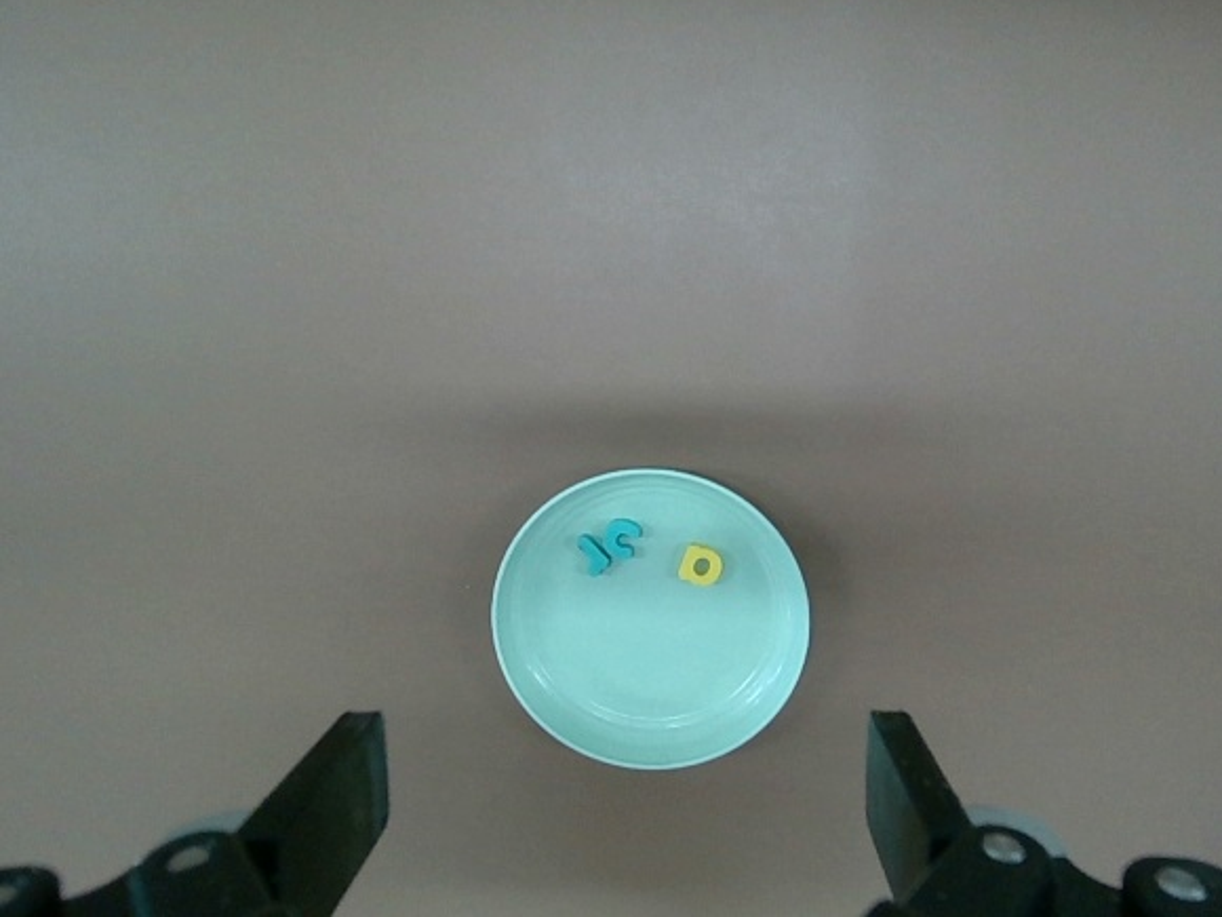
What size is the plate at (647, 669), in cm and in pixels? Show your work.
Actual size: about 19.7 cm
Edge pixels: (491, 618), (807, 618)
Apparent size = 807 - 491 = 316 px
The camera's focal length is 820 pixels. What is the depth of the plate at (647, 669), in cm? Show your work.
Distance = focal length * actual size / apparent size = 820 * 19.7 / 316 = 51.1 cm
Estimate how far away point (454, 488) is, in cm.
52.3
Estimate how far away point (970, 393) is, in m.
0.502
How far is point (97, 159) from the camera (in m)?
0.496
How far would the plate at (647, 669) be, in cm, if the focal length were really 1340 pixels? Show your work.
Distance = focal length * actual size / apparent size = 1340 * 19.7 / 316 = 83.5 cm
